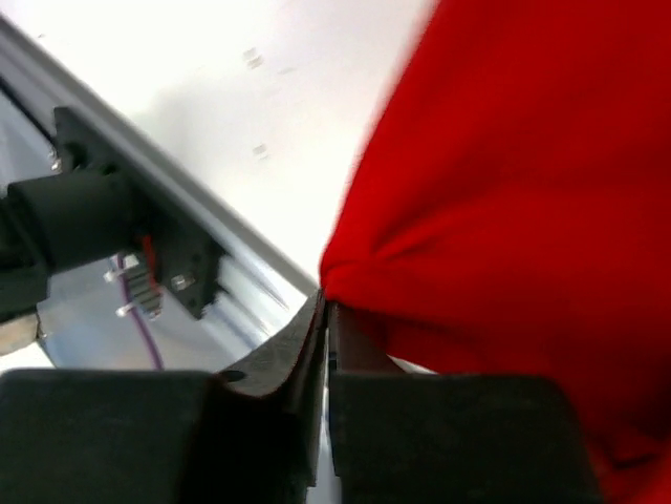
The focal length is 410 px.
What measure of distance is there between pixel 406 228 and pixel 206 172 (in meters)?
0.139

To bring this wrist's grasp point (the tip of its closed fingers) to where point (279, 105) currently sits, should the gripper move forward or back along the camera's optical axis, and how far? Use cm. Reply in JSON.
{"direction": "forward", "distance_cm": 3.2}

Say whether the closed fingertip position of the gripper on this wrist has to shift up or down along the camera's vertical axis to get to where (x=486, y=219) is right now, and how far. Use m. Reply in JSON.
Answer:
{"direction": "up", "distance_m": 0.028}

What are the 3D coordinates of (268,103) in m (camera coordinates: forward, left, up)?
(0.185, 0.034, 0.066)

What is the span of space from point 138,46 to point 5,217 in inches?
4.87

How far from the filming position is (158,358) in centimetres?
37.2

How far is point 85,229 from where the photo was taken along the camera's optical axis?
0.253 meters

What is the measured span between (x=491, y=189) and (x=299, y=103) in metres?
0.089

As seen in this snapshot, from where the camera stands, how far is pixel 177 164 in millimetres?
251

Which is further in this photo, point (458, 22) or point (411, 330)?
point (411, 330)

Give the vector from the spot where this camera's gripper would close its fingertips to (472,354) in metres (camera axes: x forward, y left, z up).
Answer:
(0.005, -0.053, -0.021)

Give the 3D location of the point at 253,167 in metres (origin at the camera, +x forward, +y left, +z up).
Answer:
(0.207, 0.046, 0.041)

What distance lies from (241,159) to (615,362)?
180 mm

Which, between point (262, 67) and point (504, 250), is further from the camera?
point (262, 67)

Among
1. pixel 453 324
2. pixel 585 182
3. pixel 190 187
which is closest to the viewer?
pixel 585 182

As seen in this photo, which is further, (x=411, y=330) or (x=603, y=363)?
(x=411, y=330)

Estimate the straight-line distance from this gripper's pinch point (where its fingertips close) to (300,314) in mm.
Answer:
31

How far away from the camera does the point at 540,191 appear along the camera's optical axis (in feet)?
0.406

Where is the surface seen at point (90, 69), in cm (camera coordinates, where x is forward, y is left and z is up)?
(28.1, 17.5, 12.4)

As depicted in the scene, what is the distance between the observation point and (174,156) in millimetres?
250

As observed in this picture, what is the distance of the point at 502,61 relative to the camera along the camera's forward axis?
0.377 feet

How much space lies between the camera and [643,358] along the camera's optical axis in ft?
0.403

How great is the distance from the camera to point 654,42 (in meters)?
0.096

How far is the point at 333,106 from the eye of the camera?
16.3cm

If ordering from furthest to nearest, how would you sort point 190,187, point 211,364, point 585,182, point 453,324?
1. point 211,364
2. point 190,187
3. point 453,324
4. point 585,182

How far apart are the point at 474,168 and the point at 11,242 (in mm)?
248
